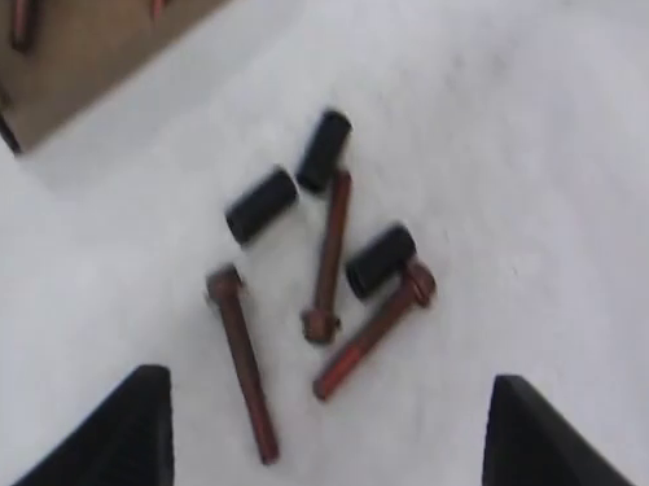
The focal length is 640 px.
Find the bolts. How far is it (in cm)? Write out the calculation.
Position in the image: (242, 364)
Opposite edges: (220, 269), (263, 463)
Size in pixels = sqrt((263 - 220)^2 + (463 - 269)^2) = 199 px
Actual size ≈ 7.5 cm
Distance = focal length * actual size / size in pixels = 640 * 7.5 / 199 = 24.1 cm
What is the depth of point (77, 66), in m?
0.271
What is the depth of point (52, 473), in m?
0.082
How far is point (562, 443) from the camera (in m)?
0.093
